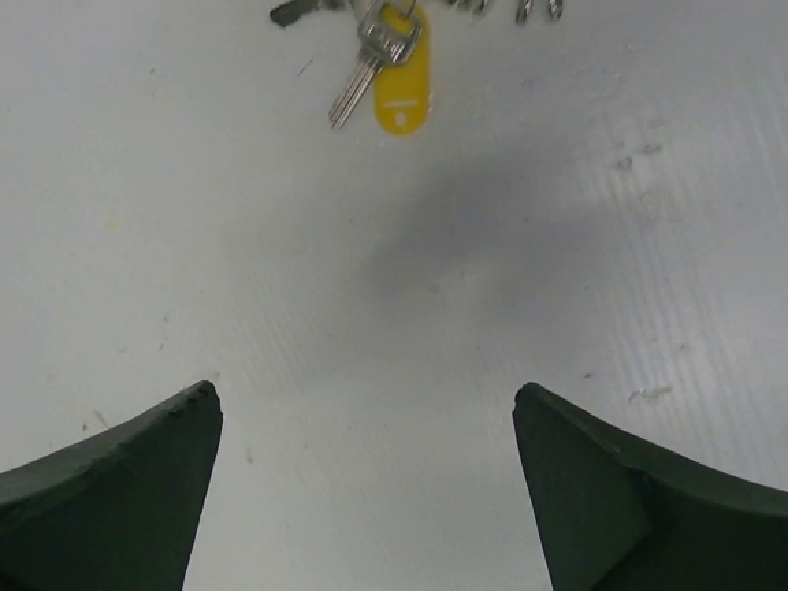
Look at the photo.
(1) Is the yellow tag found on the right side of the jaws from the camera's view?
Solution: yep
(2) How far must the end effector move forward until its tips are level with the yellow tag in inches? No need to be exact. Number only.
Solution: 5
